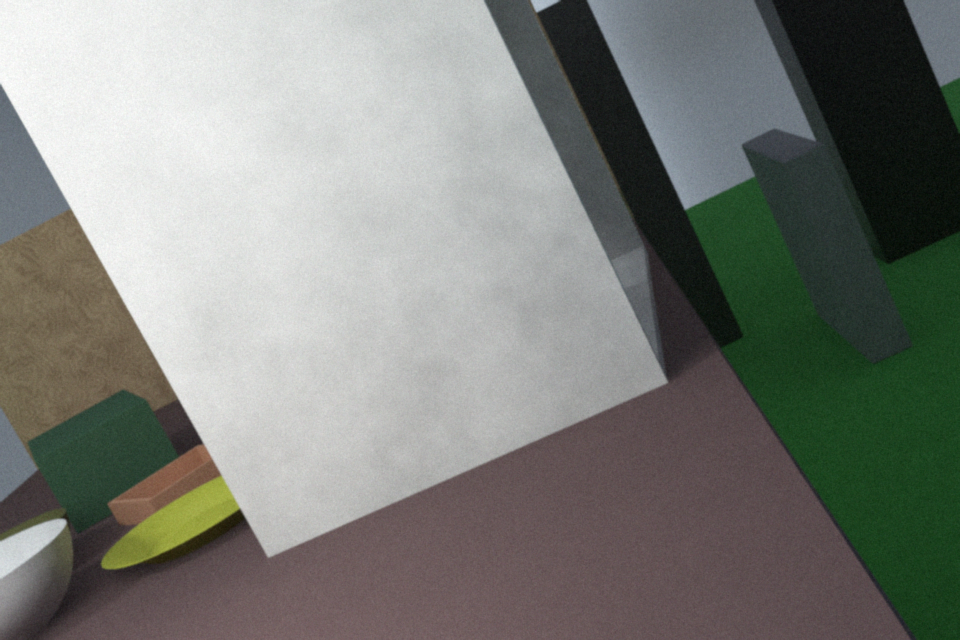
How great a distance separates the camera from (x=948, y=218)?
133.08 inches

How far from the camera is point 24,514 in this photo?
62.54 inches

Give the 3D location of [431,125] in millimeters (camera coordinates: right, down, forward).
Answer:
(-31, -125, 800)

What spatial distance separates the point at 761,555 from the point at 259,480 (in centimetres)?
43.6

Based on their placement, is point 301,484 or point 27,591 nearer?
point 301,484

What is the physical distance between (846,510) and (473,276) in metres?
1.556

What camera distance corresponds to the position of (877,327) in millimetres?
2754

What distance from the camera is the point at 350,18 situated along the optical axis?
78.9 cm

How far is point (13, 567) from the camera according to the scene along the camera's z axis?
1.081 meters

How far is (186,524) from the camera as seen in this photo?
108.7 centimetres

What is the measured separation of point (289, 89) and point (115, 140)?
12.4cm

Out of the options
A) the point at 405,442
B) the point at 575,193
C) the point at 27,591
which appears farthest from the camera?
the point at 27,591

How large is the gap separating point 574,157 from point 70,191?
1.791 feet

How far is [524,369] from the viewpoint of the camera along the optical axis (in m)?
0.834

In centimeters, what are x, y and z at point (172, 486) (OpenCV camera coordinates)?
(-28.8, 15.6, 116.6)

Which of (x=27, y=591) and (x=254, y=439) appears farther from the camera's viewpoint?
(x=27, y=591)

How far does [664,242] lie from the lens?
132.71 inches
